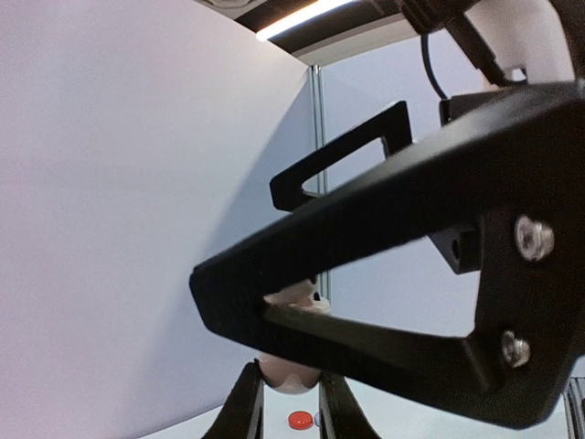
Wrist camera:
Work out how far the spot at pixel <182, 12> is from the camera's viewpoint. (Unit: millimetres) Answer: 566 millimetres
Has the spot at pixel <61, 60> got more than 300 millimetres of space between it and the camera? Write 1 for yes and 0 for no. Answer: 1
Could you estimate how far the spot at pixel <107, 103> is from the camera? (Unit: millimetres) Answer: 457 millimetres
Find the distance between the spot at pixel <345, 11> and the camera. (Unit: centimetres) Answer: 215.0 centimetres
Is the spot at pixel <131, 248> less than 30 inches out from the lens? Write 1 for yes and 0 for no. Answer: 1
